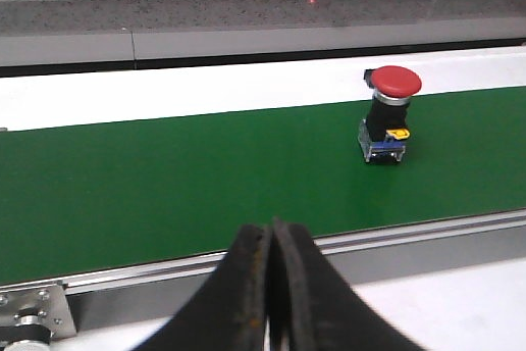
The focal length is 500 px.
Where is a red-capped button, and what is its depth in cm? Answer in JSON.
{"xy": [393, 81], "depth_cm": 38.1}
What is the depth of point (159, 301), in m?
0.386
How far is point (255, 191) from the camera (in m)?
0.386
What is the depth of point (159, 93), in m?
0.581
